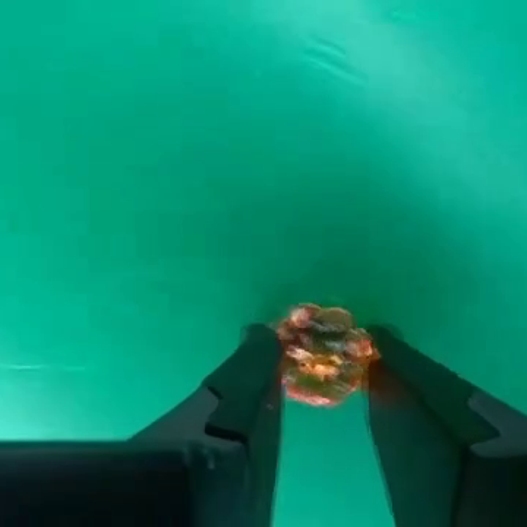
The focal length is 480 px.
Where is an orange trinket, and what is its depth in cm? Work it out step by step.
Location: (319, 352)
Edge pixels: (323, 306), (335, 405)
Size in pixels = sqrt((335 - 323)**2 + (405 - 306)**2) = 100 px
Actual size ~ 2.1 cm
Depth = focal length * actual size / size in pixels = 480 * 2.1 / 100 = 10.1 cm
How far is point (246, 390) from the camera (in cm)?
7.3
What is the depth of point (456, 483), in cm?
6.1
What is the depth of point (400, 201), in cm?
9.4
